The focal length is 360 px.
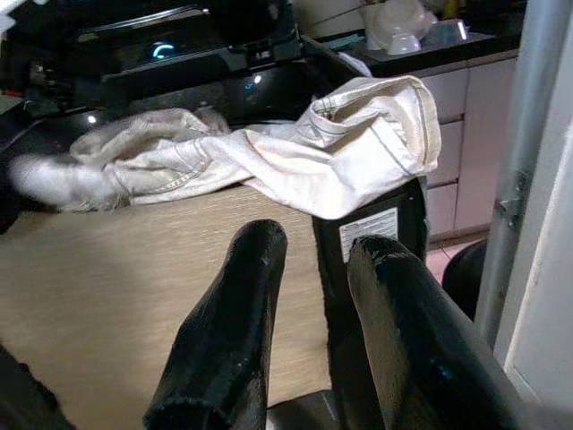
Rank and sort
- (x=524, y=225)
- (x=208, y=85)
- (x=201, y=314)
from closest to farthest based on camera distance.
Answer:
(x=201, y=314)
(x=524, y=225)
(x=208, y=85)

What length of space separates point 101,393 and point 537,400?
421 millimetres

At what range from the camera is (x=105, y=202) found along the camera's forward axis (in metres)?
0.325

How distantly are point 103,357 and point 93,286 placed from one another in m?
0.088

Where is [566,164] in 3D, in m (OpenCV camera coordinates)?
(0.190, -0.033, 0.244)

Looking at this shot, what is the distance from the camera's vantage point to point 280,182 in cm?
30.0

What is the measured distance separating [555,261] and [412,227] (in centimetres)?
12.7

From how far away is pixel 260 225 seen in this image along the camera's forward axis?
9.5 cm

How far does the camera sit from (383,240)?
0.090 meters

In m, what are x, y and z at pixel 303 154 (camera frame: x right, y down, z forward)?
(0.014, -0.048, 0.302)

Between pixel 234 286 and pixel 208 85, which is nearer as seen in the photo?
pixel 234 286

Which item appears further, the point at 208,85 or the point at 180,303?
the point at 208,85

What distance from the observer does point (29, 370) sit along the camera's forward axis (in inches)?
14.15

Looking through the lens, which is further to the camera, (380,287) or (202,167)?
(202,167)

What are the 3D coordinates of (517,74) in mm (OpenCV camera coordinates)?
(165, -99, 257)

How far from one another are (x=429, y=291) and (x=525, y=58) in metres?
0.260

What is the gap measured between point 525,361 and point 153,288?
0.343m

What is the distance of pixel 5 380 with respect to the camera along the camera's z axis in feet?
1.176

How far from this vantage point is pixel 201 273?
329mm

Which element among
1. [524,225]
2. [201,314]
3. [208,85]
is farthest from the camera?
[208,85]

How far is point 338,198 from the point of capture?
307mm

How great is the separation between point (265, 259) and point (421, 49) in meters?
0.943

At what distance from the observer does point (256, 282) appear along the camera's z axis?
7.0 cm
